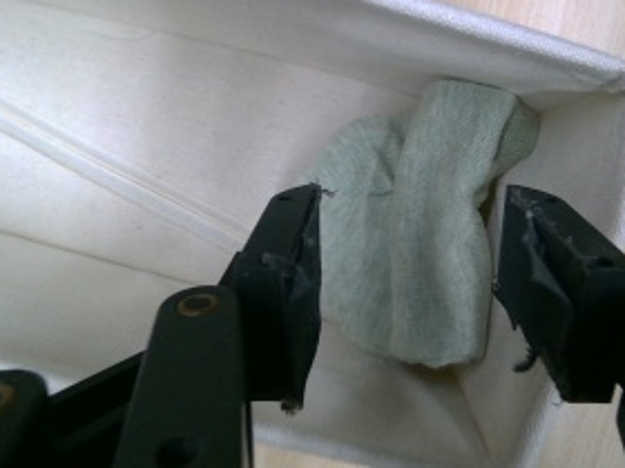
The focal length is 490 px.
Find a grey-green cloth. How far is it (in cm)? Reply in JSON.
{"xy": [407, 166], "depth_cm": 15.4}
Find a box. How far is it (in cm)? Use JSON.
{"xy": [139, 72], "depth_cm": 19.7}
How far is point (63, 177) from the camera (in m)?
0.197
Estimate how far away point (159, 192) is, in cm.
19.8
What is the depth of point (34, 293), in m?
0.158
